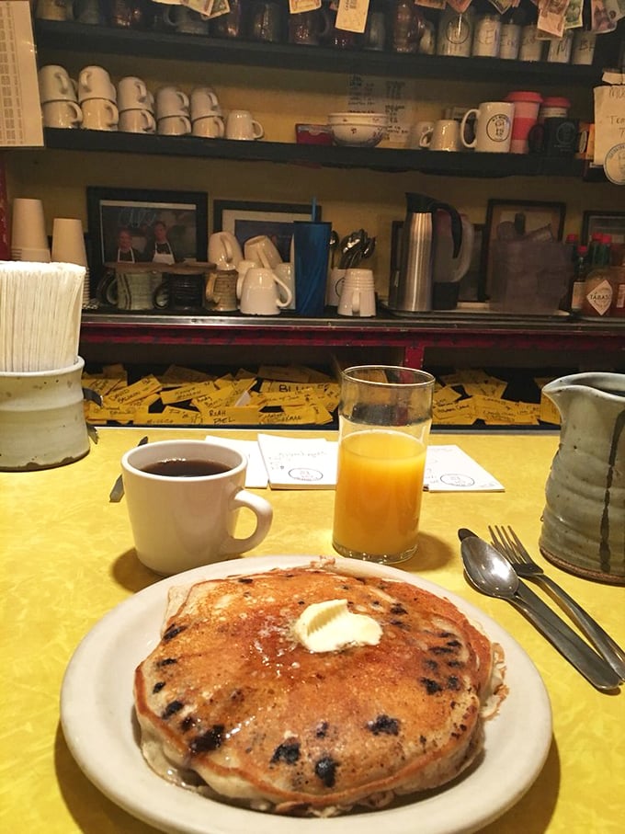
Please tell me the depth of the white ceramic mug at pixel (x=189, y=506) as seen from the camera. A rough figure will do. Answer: Approximately 823 millimetres.
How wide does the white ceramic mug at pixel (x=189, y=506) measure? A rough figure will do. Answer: I'd estimate 112 millimetres.
